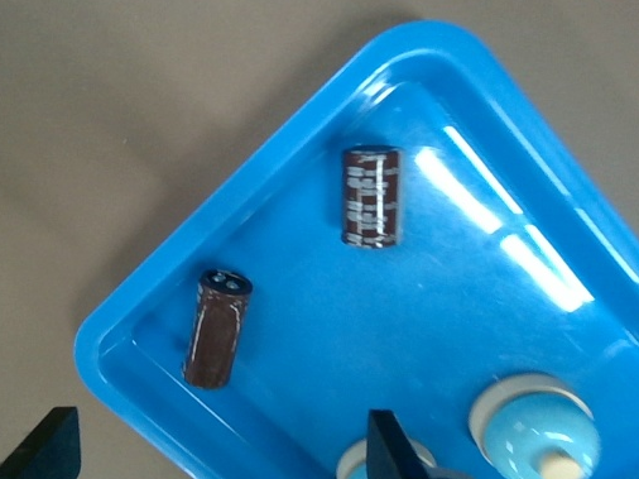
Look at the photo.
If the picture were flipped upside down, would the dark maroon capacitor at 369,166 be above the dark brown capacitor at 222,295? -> no
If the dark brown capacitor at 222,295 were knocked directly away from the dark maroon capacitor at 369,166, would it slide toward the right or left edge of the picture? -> left
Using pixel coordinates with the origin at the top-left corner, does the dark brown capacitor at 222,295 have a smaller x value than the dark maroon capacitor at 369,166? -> yes
